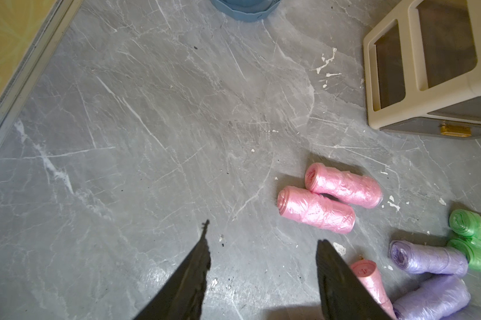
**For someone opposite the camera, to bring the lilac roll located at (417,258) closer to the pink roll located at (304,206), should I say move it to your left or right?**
Right

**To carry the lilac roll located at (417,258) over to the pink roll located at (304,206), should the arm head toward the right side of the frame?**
No

